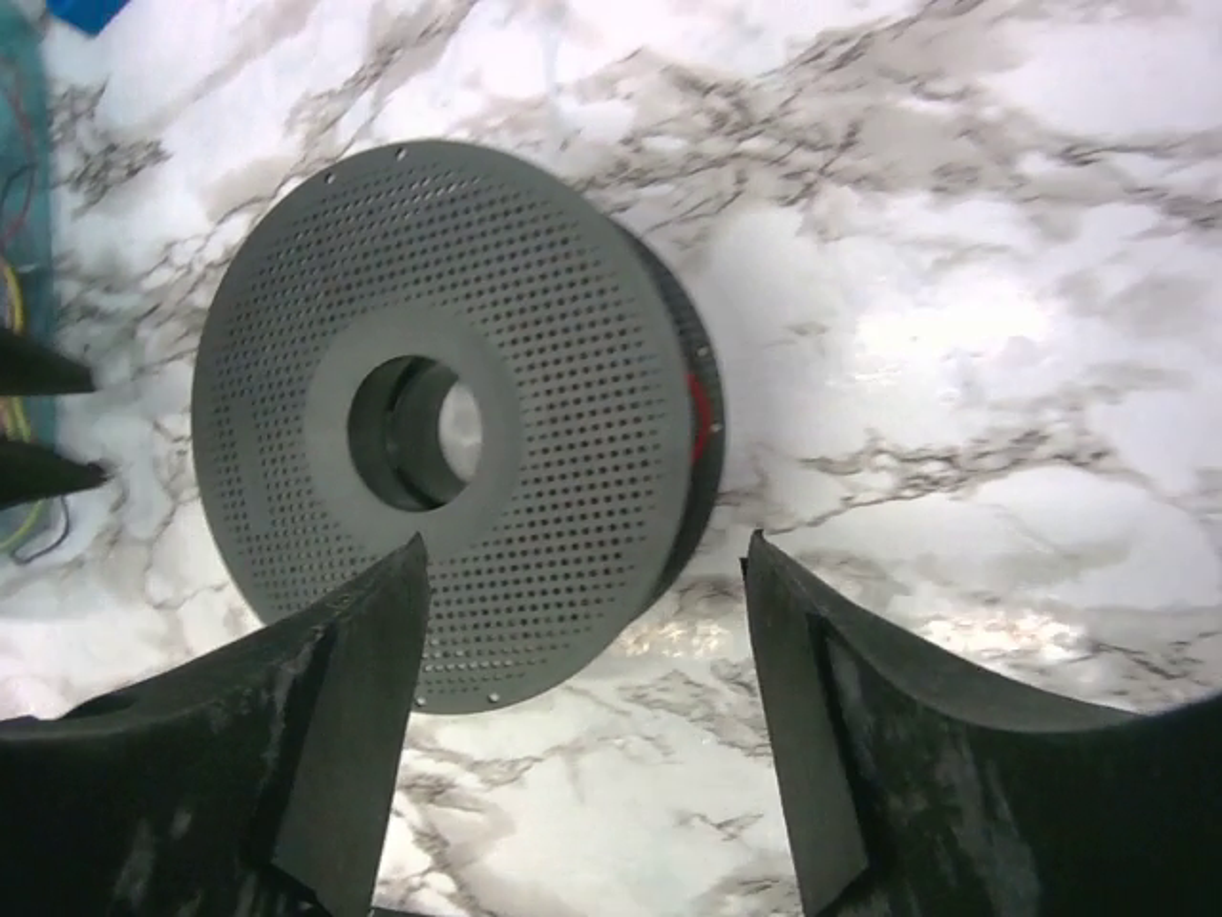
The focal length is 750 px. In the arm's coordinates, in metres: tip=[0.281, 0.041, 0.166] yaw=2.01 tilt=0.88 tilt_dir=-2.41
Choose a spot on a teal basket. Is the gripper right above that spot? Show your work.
Teal basket: at (14, 530)
Spot straight below the gripper: (698, 511)
Error right in the image ≈ -0.400 m
Error up in the image ≈ -0.024 m
Image right, in the arm's axes = (cos(yaw), sin(yaw)) = (cos(2.01), sin(2.01)) = (-0.425, 0.905)
Image up, in the arm's axes = (-sin(yaw), cos(yaw)) = (-0.905, -0.425)
Move = error right × image right + error up × image up = -0.400 × (-0.425, 0.905) + (-0.024) × (-0.905, -0.425) = (0.192, -0.352) m
Goal = tip + move = (0.281, 0.041) + (0.192, -0.352) = (0.473, -0.311) m
Distance to move = √(0.192² + (-0.352)²) = 0.401 m
Lined up (within 0.02 m)? 0.401 ≥ 0.02, so no
